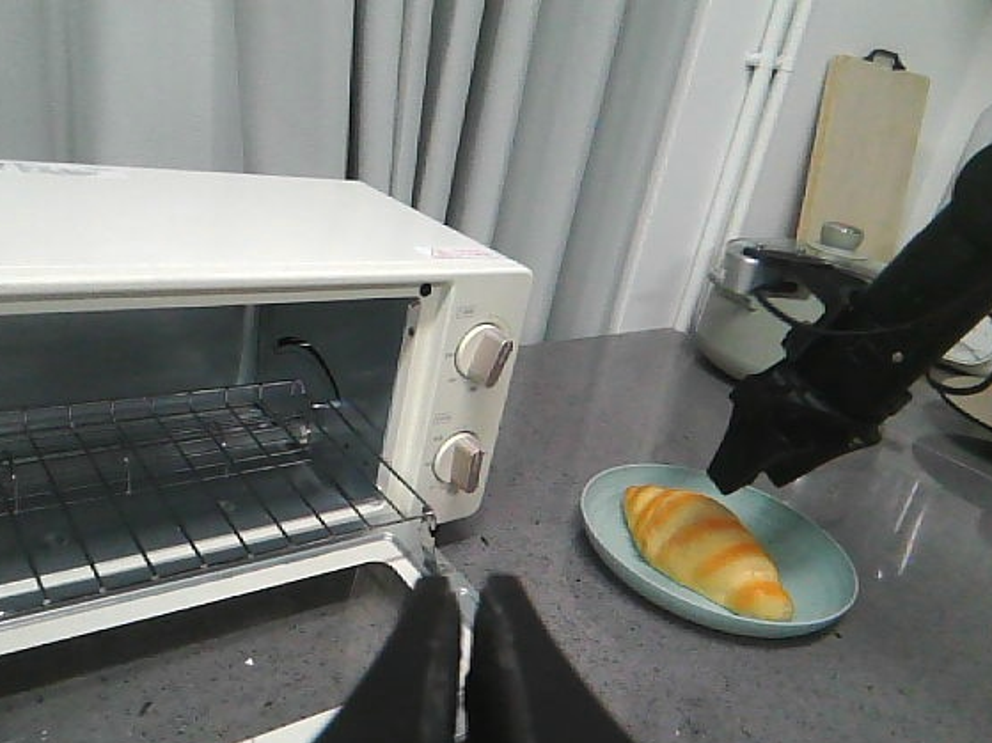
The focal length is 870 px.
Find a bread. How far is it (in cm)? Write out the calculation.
Pixel: (692, 539)
Edges: (624, 501), (787, 591)
Apparent size = √((787 - 624)² + (591 - 501)²) = 186 px
True size ≈ 13.1 cm
Distance from the camera = focal length × true size / apparent size = 870 × 13.1 / 186 = 61.3 cm
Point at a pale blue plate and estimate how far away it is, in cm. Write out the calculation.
Pixel: (815, 568)
Edges: (583, 510), (855, 597)
Apparent size = √((855 - 583)² + (597 - 510)²) = 286 px
True size ≈ 19.6 cm
Distance from the camera = focal length × true size / apparent size = 870 × 19.6 / 286 = 59.6 cm
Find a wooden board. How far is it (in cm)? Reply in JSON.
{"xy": [873, 105], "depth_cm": 117.9}
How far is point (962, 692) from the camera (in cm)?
56.5
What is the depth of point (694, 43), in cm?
94.5
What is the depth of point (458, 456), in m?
0.542
